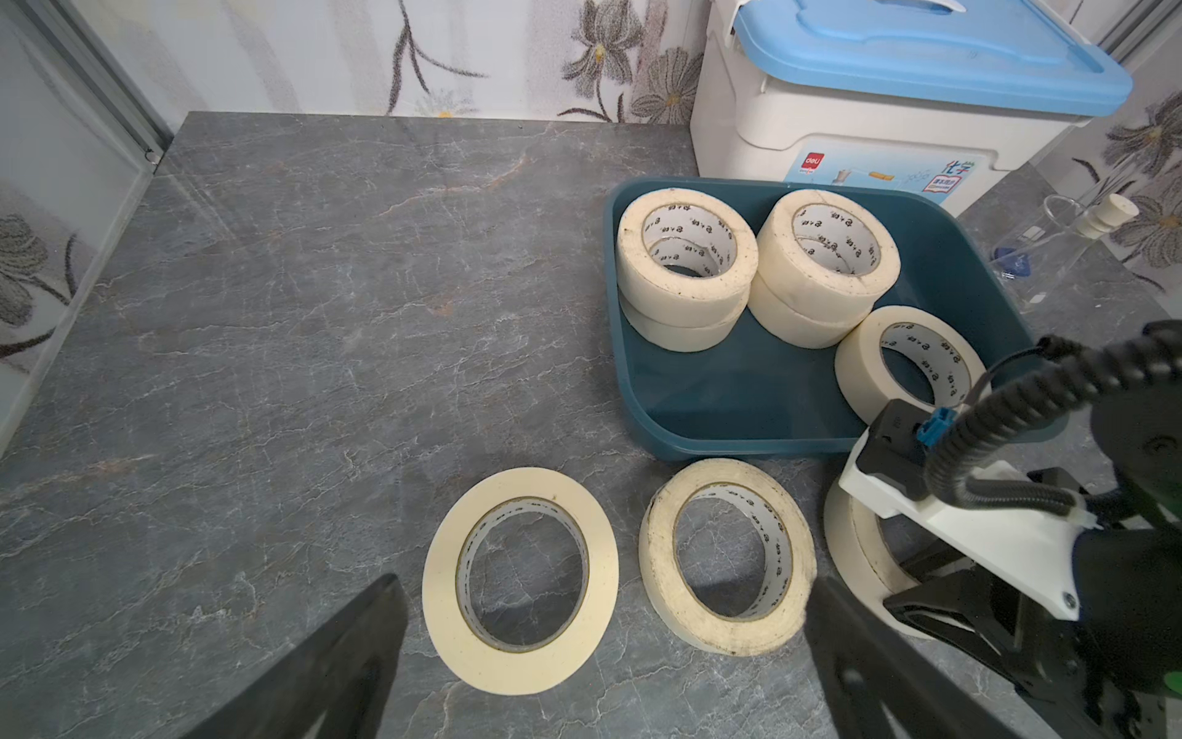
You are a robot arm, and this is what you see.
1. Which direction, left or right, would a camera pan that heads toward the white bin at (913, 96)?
right
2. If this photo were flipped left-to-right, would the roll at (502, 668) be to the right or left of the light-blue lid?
right
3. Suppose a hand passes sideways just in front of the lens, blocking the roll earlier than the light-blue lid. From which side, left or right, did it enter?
left
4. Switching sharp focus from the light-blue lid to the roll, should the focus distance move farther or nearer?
nearer
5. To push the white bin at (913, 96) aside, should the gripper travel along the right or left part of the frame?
right
